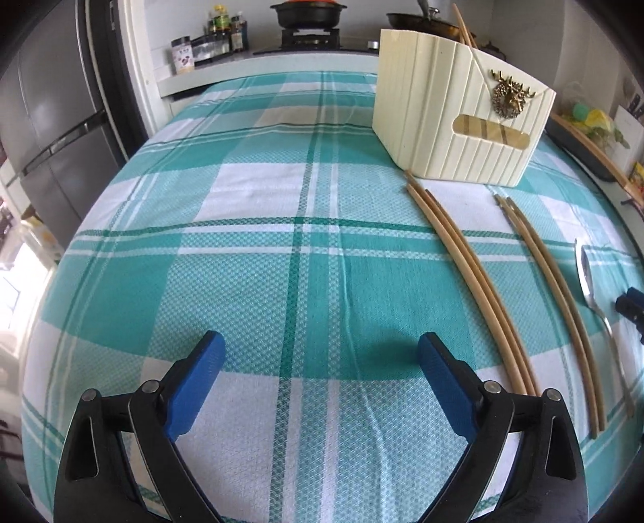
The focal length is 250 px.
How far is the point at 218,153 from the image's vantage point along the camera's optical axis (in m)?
0.22

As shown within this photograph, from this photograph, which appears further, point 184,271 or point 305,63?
point 305,63

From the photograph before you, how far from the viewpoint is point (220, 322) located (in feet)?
0.39

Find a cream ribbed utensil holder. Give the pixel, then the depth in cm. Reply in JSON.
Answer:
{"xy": [459, 121], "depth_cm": 14.7}

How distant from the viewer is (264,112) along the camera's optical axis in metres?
0.29

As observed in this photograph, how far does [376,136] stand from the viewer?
0.24 m

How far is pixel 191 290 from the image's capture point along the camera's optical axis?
0.13 m

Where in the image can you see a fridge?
(52, 113)

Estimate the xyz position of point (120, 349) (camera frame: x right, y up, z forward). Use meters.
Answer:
(-0.117, -0.048, 0.105)

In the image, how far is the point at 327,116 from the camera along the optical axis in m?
0.27

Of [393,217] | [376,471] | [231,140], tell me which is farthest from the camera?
[231,140]

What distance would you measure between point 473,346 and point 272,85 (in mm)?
533

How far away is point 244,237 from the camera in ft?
0.50

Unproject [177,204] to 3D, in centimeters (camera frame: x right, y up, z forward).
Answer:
(-11.7, 5.1, 17.6)

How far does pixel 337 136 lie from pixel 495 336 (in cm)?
23.2

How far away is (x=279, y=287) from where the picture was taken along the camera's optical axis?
0.13 m

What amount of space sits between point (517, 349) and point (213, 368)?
159 mm

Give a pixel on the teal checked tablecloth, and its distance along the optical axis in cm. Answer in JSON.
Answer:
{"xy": [258, 258], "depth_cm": 14.3}

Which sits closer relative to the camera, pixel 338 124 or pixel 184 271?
pixel 184 271

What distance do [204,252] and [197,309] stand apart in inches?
1.58
